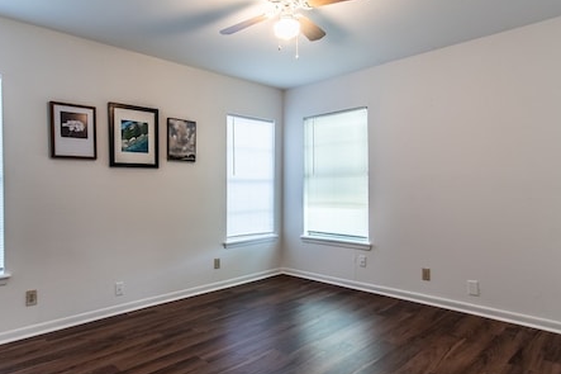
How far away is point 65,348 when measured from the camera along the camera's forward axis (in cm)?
270

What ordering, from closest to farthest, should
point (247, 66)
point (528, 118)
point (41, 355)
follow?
point (41, 355) < point (528, 118) < point (247, 66)

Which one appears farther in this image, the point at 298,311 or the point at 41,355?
the point at 298,311

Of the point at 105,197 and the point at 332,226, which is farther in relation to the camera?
the point at 332,226

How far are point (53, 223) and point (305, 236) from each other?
9.65 feet

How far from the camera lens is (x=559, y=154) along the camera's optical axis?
124 inches

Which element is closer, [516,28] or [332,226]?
[516,28]

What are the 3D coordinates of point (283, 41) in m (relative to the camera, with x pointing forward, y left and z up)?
(3.40, -0.01, 1.31)

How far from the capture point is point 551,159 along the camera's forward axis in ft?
10.4

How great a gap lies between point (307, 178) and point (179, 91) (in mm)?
1950

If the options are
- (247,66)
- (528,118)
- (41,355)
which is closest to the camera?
(41,355)

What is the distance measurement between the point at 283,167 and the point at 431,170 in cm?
197

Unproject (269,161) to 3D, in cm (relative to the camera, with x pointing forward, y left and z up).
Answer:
(502, 17, 34)

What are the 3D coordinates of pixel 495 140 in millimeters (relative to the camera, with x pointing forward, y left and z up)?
(3457, -1900, 413)

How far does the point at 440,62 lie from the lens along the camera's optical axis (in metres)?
3.76

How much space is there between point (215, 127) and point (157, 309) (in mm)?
2092

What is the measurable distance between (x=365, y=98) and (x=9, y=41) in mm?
3410

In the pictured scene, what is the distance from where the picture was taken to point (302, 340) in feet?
9.60

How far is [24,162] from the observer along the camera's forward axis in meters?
2.90

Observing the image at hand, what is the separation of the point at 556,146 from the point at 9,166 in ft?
14.3

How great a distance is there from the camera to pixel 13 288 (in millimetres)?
2823

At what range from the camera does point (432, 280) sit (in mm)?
3843

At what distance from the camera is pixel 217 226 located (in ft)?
14.2
